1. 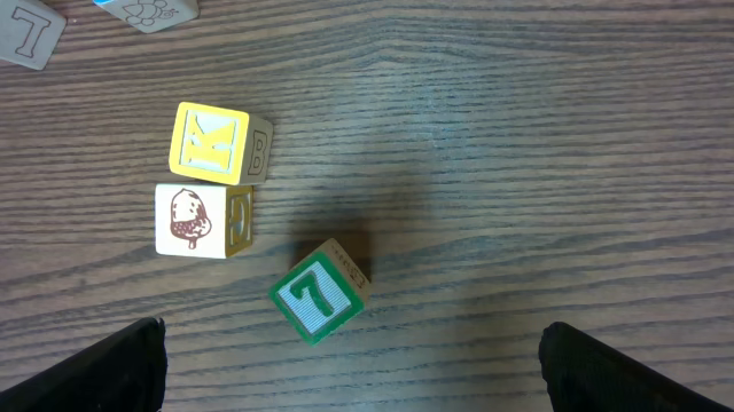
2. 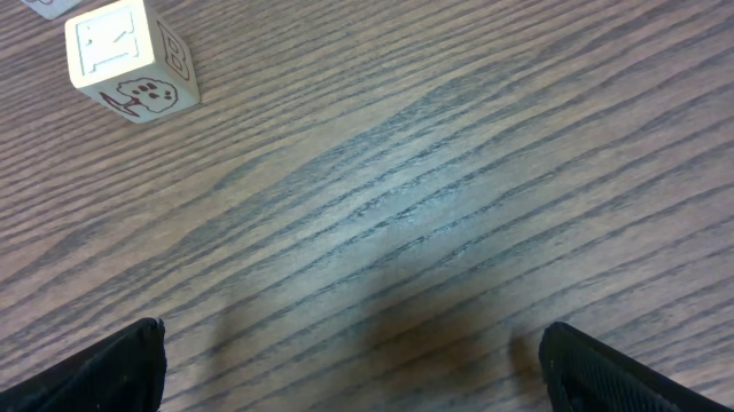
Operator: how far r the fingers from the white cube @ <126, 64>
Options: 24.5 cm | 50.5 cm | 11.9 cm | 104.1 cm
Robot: 11.9 cm
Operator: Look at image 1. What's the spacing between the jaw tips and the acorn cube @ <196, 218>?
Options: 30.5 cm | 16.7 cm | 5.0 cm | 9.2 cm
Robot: 9.2 cm
